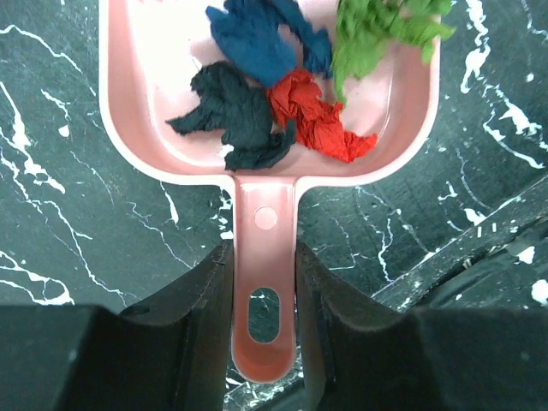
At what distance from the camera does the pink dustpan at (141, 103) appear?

15.6 centimetres

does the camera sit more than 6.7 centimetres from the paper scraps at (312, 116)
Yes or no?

yes

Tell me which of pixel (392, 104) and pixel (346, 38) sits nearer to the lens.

pixel (346, 38)

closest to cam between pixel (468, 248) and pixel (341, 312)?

pixel (341, 312)

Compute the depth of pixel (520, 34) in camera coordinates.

16.4 centimetres

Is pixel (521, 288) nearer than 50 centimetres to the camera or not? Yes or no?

yes

